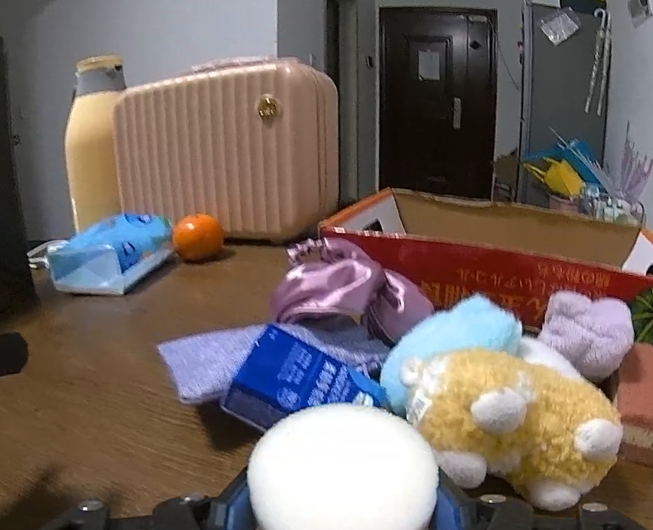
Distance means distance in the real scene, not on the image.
Q1. How far is the spot at (509, 134) to the spot at (34, 435)? Reply in plain English.
A1. Taking depth into account, the spot at (509, 134) and the spot at (34, 435) are 4836 mm apart.

Q2. Of the spot at (509, 134) and the spot at (620, 23), which has the smaller depth? Reply in plain English.
A2. Between the spot at (509, 134) and the spot at (620, 23), the lens is nearest to the spot at (620, 23).

Q3. which one closer to camera, the spot at (366, 336) or the spot at (218, 191)? Reply in plain English.
A3. Of the spot at (366, 336) and the spot at (218, 191), the camera is closer to the spot at (366, 336).

Q4. How distant is the spot at (218, 191) from the spot at (207, 375)? Reply in plain English.
A4. In the real scene, the spot at (207, 375) and the spot at (218, 191) are separated by 401 mm, point to point.

